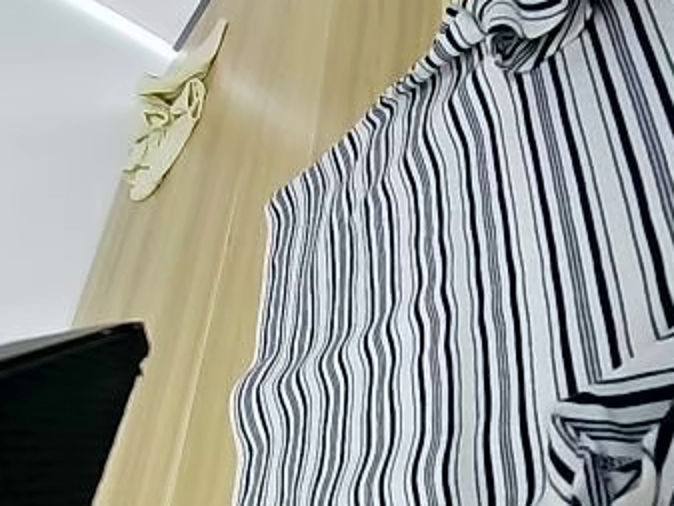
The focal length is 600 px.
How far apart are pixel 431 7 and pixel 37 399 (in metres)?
0.313

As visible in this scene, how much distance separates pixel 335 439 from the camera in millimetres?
262

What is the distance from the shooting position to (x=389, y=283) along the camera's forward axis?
272 millimetres

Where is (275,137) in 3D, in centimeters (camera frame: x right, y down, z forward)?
(-4.5, -8.6, 46.5)

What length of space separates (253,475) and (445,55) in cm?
22.7

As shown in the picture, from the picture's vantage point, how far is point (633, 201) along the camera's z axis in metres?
0.175

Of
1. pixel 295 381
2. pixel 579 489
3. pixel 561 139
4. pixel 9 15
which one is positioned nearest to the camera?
pixel 579 489

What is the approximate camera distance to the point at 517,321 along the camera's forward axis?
197mm

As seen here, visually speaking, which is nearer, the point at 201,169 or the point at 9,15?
the point at 201,169

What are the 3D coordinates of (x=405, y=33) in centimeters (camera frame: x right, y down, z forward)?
(4.0, -12.6, 34.9)

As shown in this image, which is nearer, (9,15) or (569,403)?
(569,403)

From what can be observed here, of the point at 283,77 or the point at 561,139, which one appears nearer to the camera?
the point at 561,139

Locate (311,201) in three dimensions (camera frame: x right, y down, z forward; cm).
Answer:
(-1.5, -3.1, 36.9)

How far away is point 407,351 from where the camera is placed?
0.242 metres

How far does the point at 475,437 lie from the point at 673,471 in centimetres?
7.3

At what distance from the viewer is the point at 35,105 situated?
34.38 inches

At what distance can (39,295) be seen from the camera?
0.799m

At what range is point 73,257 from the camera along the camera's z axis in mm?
833

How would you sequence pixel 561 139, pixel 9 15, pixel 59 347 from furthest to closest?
pixel 9 15, pixel 561 139, pixel 59 347

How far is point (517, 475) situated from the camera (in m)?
0.174

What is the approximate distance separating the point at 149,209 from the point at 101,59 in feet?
1.150

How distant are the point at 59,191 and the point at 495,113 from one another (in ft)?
2.417

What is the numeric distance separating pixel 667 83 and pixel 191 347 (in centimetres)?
35.6
